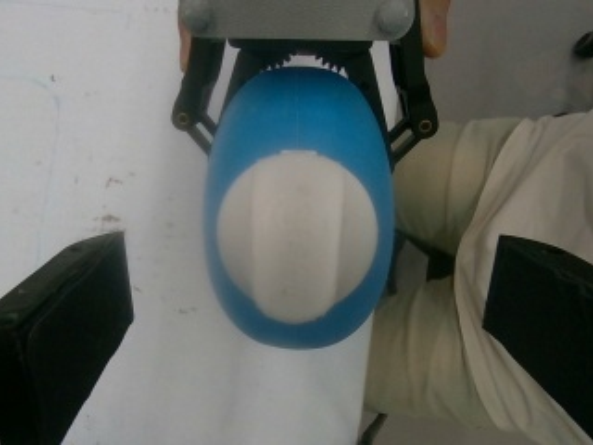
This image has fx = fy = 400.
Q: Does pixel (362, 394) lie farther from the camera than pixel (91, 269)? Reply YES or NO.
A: YES
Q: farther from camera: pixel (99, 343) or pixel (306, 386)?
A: Pixel (306, 386) lies farther out.
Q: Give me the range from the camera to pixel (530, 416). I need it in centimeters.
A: It's about 42.1 cm away.
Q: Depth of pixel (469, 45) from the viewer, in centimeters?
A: Roughly 108.5 cm.
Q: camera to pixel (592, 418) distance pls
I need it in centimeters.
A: About 7.5 cm.
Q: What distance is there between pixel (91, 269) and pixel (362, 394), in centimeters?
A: Best guess: 31.8 cm.
